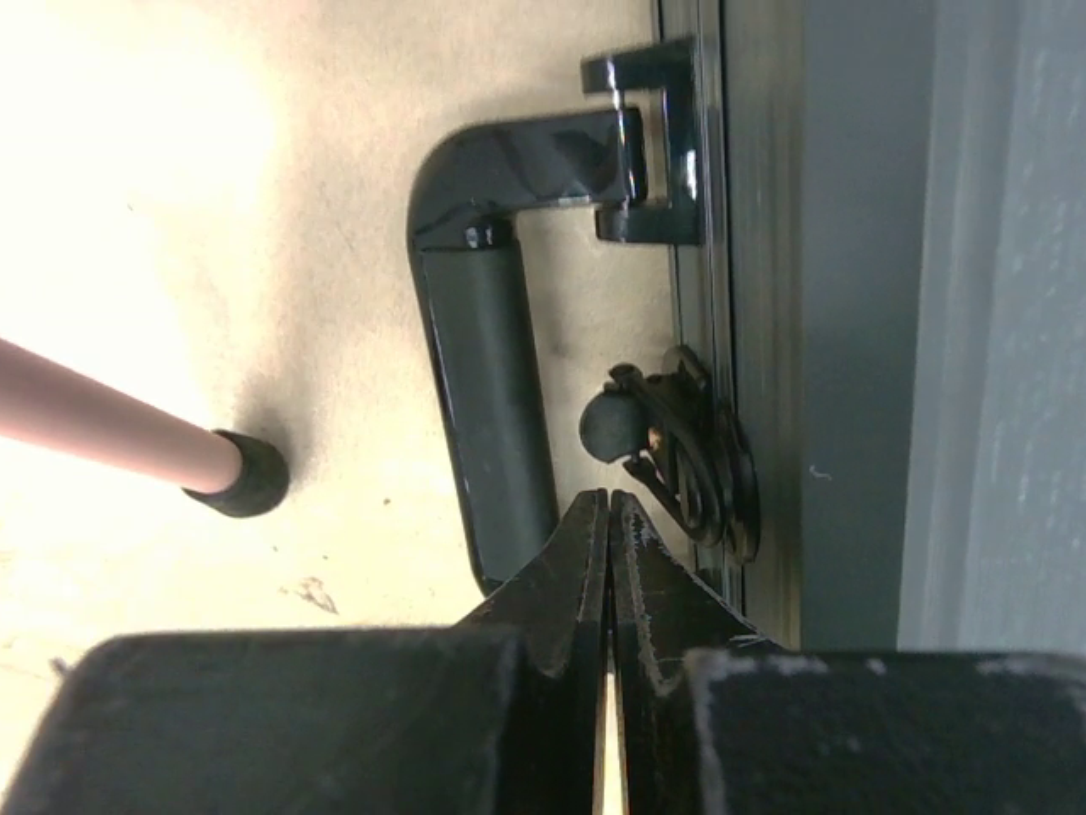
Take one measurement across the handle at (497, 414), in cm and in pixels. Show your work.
Actual span ≈ 2.4 cm
Edges: (445, 423), (541, 407)
Apparent span = √((541 − 445)² + (423 − 407)²) = 97 px
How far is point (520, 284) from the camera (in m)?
0.165
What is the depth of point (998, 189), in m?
0.089
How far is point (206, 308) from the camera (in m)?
0.176
